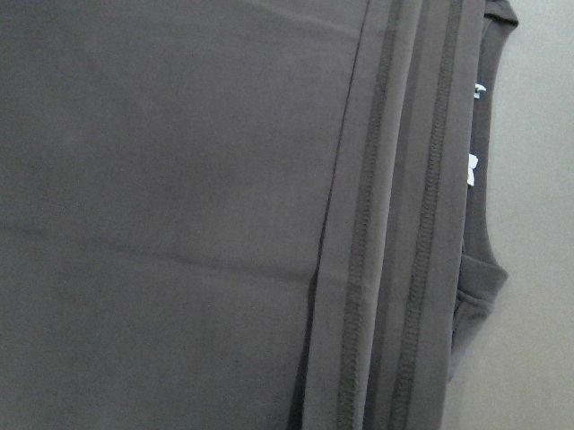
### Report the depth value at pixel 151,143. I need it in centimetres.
20.4 cm

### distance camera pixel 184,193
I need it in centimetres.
19.8 cm

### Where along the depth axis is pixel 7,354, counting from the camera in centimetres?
16.4 cm

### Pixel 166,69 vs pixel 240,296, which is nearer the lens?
pixel 240,296

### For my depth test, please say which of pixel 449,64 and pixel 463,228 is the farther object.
pixel 449,64

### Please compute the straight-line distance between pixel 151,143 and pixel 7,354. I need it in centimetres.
10.8 cm

